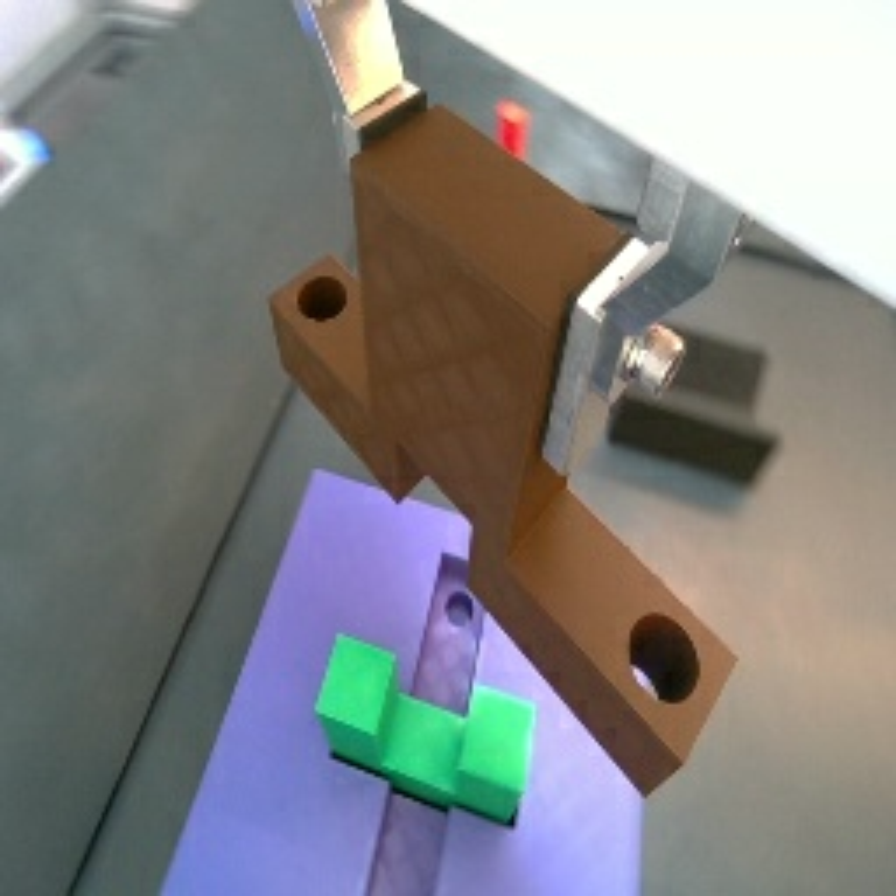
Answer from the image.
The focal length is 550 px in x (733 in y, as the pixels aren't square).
> How far is the purple board at [271, 813] to the green block at [495, 754]? Answer in mm. Just the number.
126
> Does the green block at [495, 754] measure less than 14 mm from side to side? (Y/N)
N
> What's the depth to the green block at [495, 754]? Answer in mm. Just the number.
249
> From the image, estimate how long the green block at [495, 754] really is. Answer in mm. Just the number.
55
